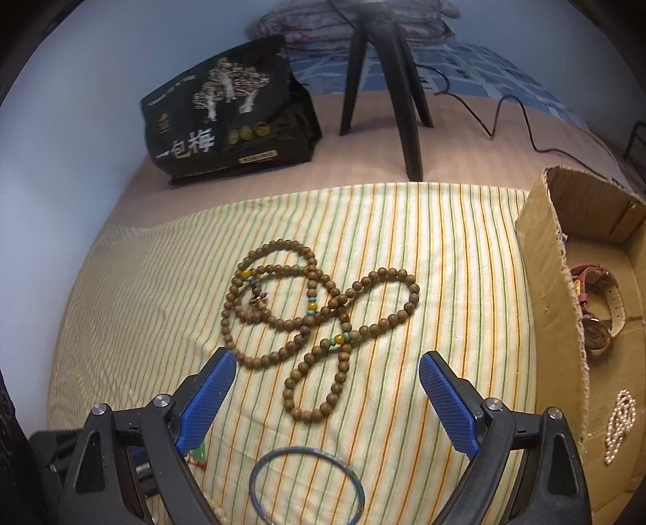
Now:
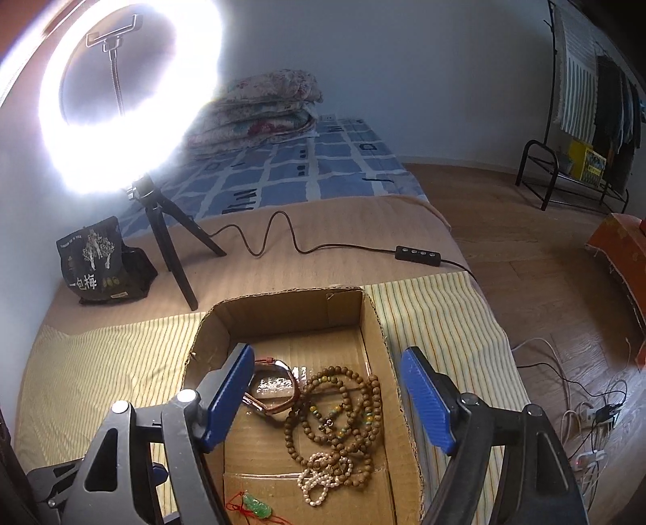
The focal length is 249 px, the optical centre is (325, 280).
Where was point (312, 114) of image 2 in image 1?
[449, 26]
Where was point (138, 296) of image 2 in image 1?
[296, 158]
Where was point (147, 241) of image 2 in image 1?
hidden
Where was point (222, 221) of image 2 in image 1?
hidden
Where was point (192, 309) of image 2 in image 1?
[421, 180]
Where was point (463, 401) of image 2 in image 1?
on the gripper
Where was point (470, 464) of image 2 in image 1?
on the gripper
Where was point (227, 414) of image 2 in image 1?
on the gripper
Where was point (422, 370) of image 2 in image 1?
on the gripper
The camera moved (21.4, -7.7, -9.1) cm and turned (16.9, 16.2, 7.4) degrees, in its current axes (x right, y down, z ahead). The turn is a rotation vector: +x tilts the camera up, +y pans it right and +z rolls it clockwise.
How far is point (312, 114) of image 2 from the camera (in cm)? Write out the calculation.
Same point in image 1: (449, 26)
Lens distortion: too large to triangulate
Depth by eye ≈ 84.6 cm
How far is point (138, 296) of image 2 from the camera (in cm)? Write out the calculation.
Same point in image 1: (296, 158)
Lens distortion: too large to triangulate
Depth by eye ≈ 34.6 cm
